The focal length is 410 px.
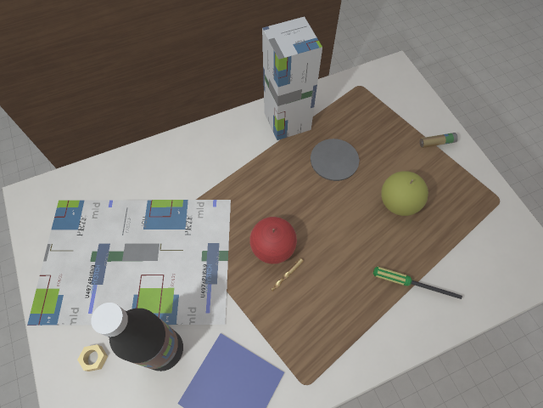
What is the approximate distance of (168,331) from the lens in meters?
0.526

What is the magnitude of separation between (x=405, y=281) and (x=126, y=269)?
438mm

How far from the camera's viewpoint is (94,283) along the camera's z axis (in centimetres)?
64.9

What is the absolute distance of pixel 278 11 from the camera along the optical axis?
1002mm

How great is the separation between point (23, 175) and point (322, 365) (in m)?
1.313

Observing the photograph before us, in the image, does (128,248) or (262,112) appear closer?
(128,248)

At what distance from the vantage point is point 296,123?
0.745m

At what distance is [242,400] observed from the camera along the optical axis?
1.886ft

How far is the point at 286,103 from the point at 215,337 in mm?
386

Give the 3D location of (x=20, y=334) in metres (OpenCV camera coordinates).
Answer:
(-0.733, 0.381, 1.209)

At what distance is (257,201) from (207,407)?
0.324 meters

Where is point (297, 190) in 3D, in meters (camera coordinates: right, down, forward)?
(0.045, -0.023, 0.722)

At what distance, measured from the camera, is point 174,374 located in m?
0.593

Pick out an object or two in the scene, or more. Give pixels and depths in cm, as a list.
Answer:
- box (290, 76): 63.0 cm
- battery (438, 139): 74.9 cm

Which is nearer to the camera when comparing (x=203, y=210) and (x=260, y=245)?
(x=260, y=245)

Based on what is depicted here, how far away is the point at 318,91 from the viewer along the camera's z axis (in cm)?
82.5

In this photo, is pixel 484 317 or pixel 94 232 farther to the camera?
pixel 94 232

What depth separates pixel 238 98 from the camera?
1207 millimetres
